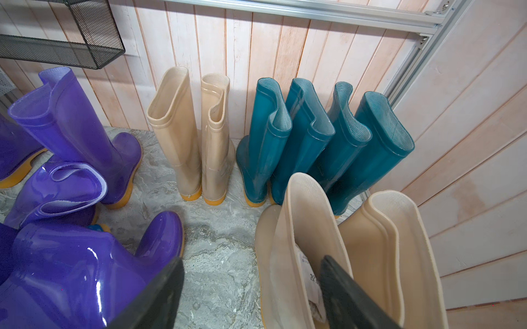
Operator: Suppose the camera were aimed squarely at the dark teal boot at pixel (268, 125). Which way, right or left, should it pan to center the purple rain boot at pixel (53, 112)?
Robot: left
Operator: Cutting the print down the middle and keeping only the left piece, would you still have most of the beige shaft at pixel (171, 108)?
Robot: yes
Operator: If someone who confuses left with right were asked to point at the object on the right here, which would they point at, the beige shaft at pixel (171, 108) or the purple rain boot at pixel (53, 112)?
Robot: the purple rain boot
